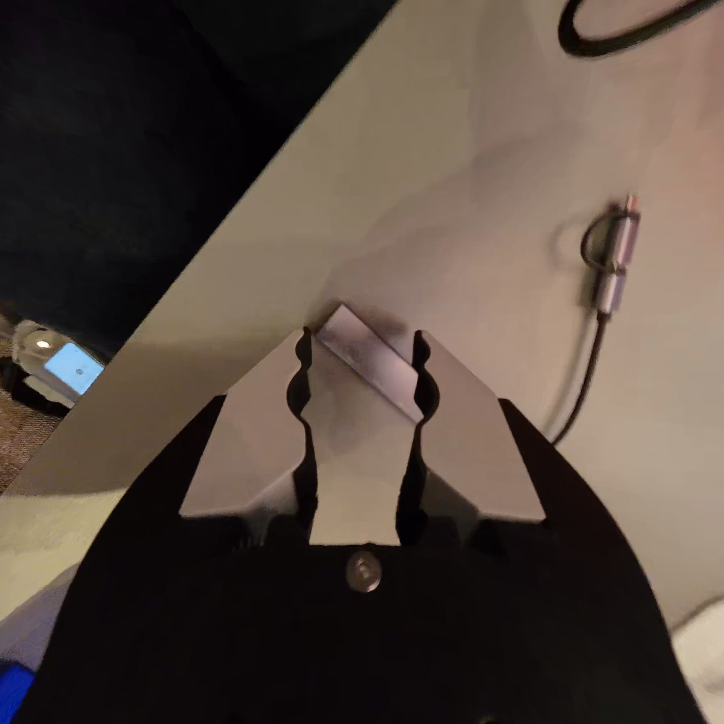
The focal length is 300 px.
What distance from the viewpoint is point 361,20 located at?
0.169 metres

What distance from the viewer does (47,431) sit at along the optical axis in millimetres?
803

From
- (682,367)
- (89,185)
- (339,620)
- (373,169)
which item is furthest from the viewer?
(682,367)

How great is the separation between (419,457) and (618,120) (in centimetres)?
19.6

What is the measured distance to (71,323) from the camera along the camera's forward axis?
20.6cm

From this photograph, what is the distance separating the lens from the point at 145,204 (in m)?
0.177

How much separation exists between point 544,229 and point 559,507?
14.8 centimetres

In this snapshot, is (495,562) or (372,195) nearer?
(495,562)

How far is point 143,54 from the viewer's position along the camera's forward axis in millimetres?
159

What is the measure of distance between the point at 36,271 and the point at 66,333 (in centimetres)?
5.3

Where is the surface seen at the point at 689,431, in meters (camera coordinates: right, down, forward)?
(0.221, 0.047, 0.205)

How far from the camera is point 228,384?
155 mm

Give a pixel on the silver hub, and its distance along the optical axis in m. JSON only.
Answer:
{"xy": [364, 352], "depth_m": 0.161}

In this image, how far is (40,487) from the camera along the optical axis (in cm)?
15.3

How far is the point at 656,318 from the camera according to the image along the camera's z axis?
180 mm

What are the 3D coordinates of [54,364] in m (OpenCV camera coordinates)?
(-0.465, 0.004, 0.458)

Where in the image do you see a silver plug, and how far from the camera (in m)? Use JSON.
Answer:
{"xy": [615, 266], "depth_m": 0.161}

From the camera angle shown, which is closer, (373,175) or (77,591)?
(77,591)

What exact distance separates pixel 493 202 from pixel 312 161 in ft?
0.295
